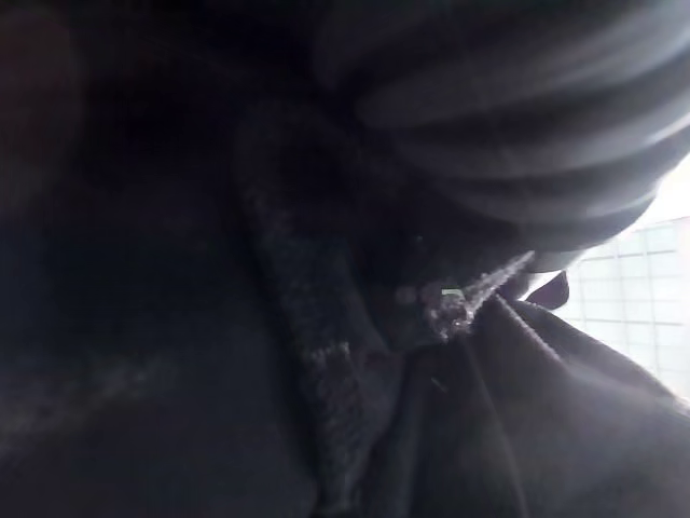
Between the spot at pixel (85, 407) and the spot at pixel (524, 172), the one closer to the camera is the spot at pixel (85, 407).
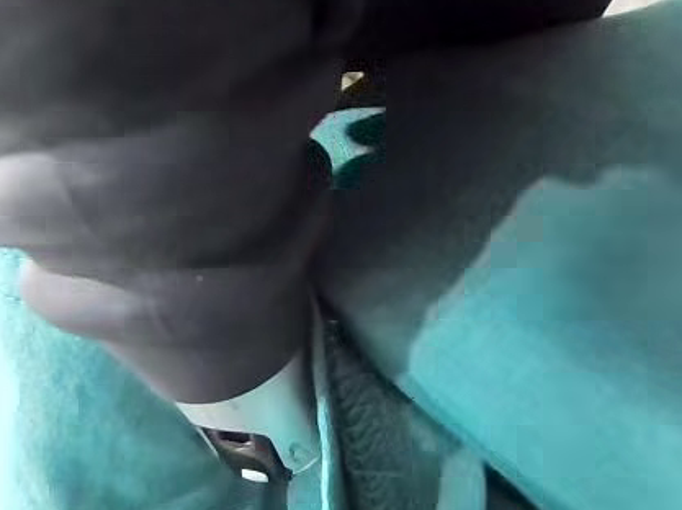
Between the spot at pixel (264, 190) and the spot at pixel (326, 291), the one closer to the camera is the spot at pixel (264, 190).
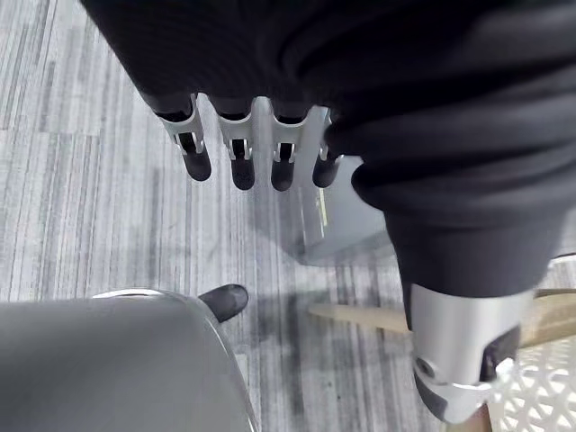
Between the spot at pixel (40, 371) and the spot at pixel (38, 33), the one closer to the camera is the spot at pixel (40, 371).
